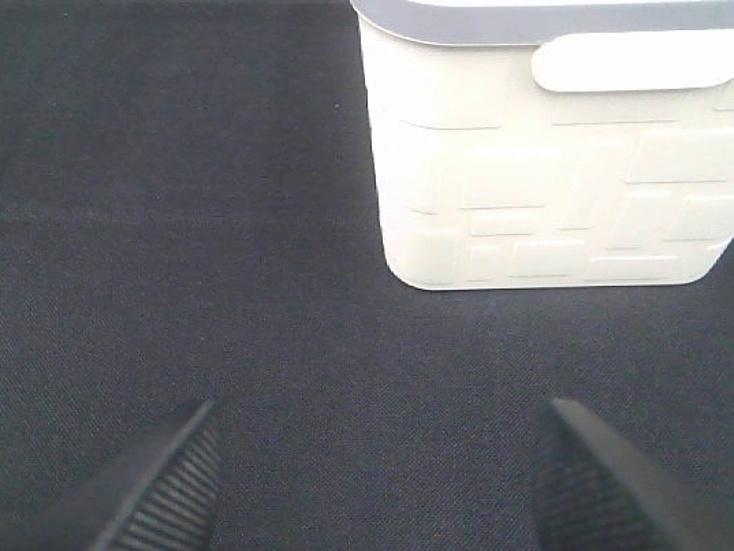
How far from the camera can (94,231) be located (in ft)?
1.447

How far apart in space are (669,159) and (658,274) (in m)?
0.097

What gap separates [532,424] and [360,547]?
108mm

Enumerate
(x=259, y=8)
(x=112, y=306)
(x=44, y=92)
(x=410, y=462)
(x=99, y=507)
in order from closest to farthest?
(x=99, y=507)
(x=410, y=462)
(x=112, y=306)
(x=44, y=92)
(x=259, y=8)

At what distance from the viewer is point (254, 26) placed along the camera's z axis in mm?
584

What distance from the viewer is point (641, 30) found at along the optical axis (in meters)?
0.262

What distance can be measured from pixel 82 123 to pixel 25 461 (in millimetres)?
263

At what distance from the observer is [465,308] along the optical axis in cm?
40.1

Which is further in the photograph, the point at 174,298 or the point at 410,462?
the point at 174,298

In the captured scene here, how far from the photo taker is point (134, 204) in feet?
1.497

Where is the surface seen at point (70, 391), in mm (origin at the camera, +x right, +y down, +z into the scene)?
(-158, 62, 371)

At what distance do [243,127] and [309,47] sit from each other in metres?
0.109

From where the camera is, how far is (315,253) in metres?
0.428

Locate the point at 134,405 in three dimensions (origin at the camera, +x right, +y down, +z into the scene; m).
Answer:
(-0.123, 0.069, 0.365)

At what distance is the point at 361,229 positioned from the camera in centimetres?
44.0

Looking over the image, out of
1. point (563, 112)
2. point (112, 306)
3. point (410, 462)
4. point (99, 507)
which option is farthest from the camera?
point (112, 306)

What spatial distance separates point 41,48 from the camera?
22.34 inches

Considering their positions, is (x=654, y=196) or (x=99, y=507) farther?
(x=654, y=196)

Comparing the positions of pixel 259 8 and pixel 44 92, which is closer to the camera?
pixel 44 92

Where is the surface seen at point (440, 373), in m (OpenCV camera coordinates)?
(0.040, 0.054, 0.373)

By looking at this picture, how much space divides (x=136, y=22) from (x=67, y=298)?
11.56 inches

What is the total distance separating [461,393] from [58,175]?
31.2 centimetres

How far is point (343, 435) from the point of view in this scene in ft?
1.156
